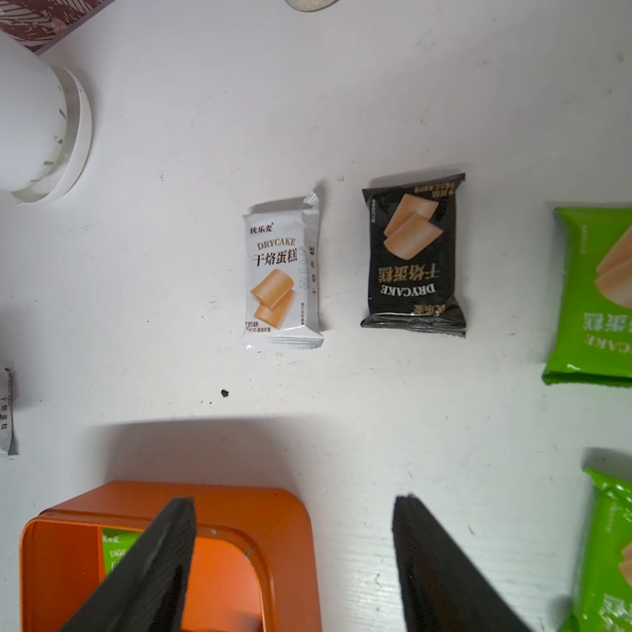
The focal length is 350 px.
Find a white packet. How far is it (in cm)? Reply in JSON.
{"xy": [280, 323], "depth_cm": 21.5}
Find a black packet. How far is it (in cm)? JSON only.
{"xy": [413, 301], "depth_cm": 18.6}
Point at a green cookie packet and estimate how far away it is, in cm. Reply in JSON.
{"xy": [628, 312], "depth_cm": 15.1}
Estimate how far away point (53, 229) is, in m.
0.329
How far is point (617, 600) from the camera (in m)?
0.147
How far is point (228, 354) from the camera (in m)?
0.245
